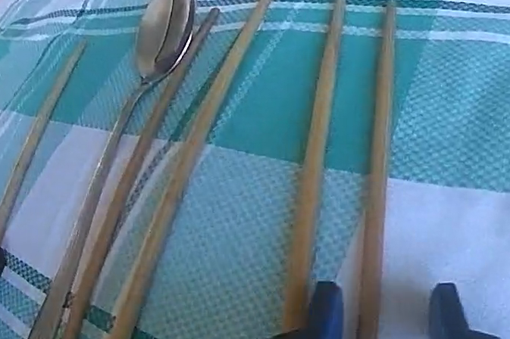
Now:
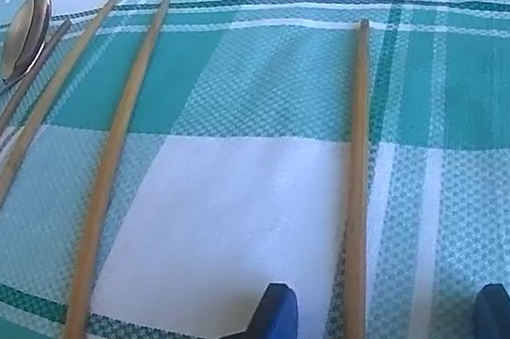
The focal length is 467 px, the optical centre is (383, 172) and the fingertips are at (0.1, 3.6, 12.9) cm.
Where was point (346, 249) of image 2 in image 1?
out of view
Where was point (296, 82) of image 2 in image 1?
out of view
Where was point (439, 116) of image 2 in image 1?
out of view
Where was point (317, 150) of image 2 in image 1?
out of view
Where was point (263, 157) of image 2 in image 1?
[502, 218]
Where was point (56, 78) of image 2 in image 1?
[217, 83]
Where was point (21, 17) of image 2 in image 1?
[159, 2]
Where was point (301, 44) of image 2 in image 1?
out of view
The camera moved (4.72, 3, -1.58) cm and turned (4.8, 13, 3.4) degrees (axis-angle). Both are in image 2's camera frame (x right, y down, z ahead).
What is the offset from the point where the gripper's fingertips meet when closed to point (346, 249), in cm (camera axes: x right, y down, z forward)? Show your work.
Match in image 1: out of view, so can't triangulate
Depth by eye: about 13.6 cm
Right of the camera = (x - centre x) * depth / focal length = (346 - 383) * 13.6 / 467 = -1.1 cm
Down from the camera = (y - centre y) * depth / focal length = (249 - 172) * 13.6 / 467 = 2.2 cm
From the fingertips = (right, down, depth) - fingertips = (-1.1, 2.2, 13.6) - (0.1, 3.6, 12.9) = (-1.2, -1.4, 0.7) cm
If I closed now, would that point be between the fingertips? maybe
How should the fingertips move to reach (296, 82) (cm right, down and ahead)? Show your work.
Match in image 1: out of view, so can't triangulate
Depth by eye: about 18.3 cm
Right of the camera = (x - centre x) * depth / focal length = (296 - 383) * 18.3 / 467 = -3.4 cm
Down from the camera = (y - centre y) * depth / focal length = (82 - 172) * 18.3 / 467 = -3.5 cm
From the fingertips = (right, down, depth) - fingertips = (-3.4, -3.5, 18.3) - (0.1, 3.6, 12.9) = (-3.5, -7.1, 5.4) cm
If I closed now, would that point be between the fingertips? no
